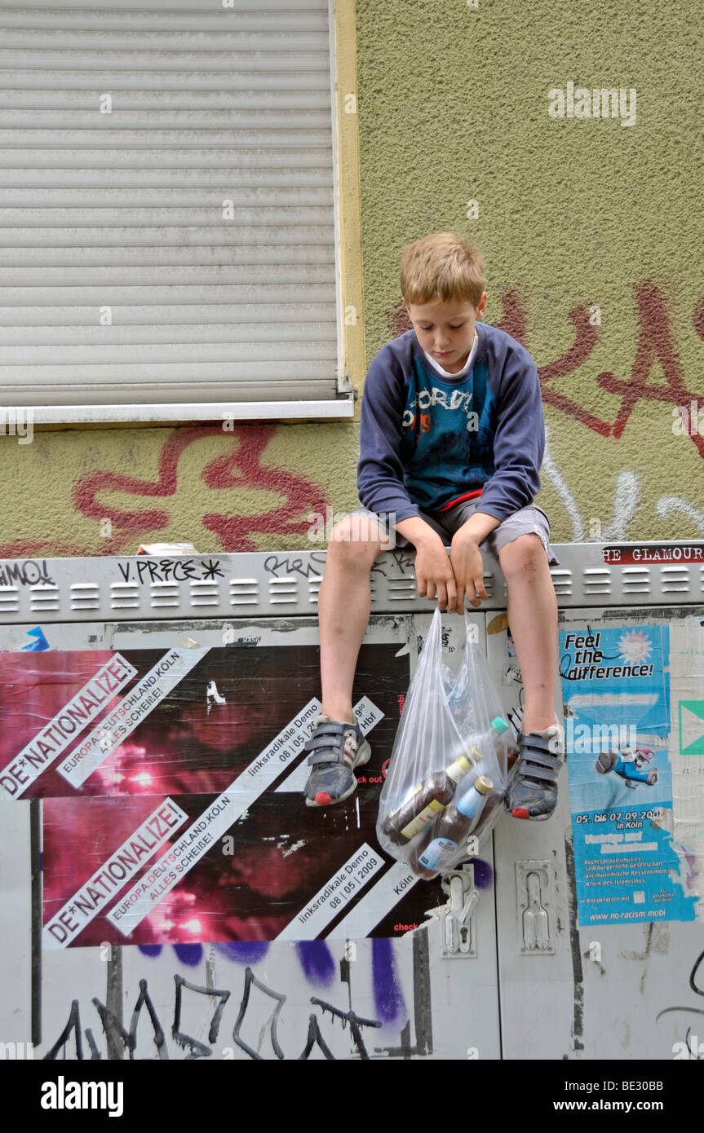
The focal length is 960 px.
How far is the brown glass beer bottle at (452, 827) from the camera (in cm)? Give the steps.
Opposite edges: (485, 777), (425, 878)
Physical span ~ 25.8 cm
Span in pixels = sqrt((485 - 425)**2 + (878 - 777)**2) = 117 px
Depth = focal length * physical span / span in pixels = 960 * 25.8 / 117 = 211.7 cm
